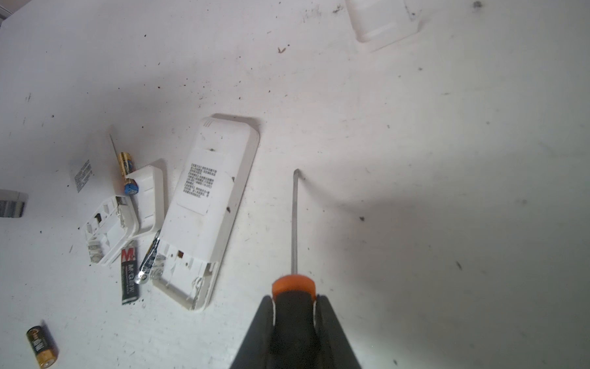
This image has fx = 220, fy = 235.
In the real scene, the screwdriver at column 294, row 225 and the spot at pixel column 422, row 230 are separated by 7cm, point to point.
In the real scene, the spot at pixel column 526, row 198 and the spot at pixel column 447, row 196 are separated by 3cm, point to point.
In the real scene, the spot at pixel column 229, row 321 and the spot at pixel column 478, row 319 are separated by 14cm, point to point.
In the real scene, the spot at pixel column 522, row 9 and the spot at pixel column 57, row 253 are separated by 43cm, point to point.
The depth of the screwdriver at column 294, row 225 is 14cm.
Of the spot at pixel column 229, row 321 and the spot at pixel column 57, row 253, nearest the camera position is the spot at pixel column 229, row 321.
